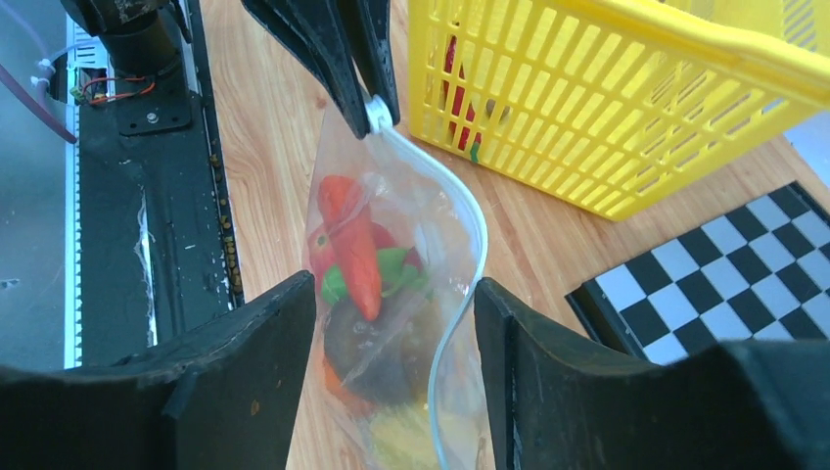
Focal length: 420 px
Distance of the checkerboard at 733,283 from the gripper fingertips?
15.9 in

